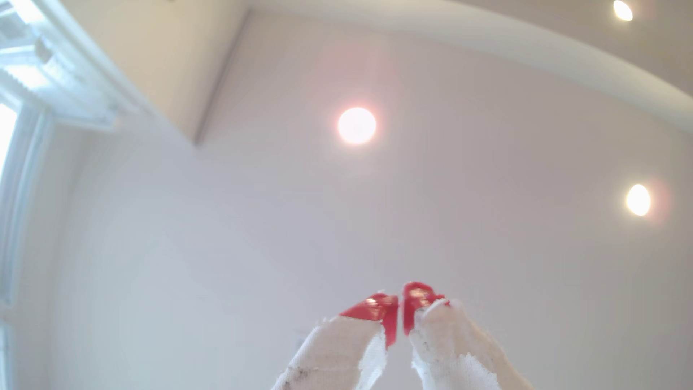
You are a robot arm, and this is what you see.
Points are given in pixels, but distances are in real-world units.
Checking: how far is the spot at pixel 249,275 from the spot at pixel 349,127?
about 27.9 cm
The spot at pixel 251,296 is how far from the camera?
about 66.2 cm
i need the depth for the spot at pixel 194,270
about 67.3 cm
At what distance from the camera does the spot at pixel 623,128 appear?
about 66.9 cm
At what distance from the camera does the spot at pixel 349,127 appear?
about 68.9 cm
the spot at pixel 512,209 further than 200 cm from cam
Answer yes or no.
no
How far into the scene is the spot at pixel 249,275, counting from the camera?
about 66.7 cm
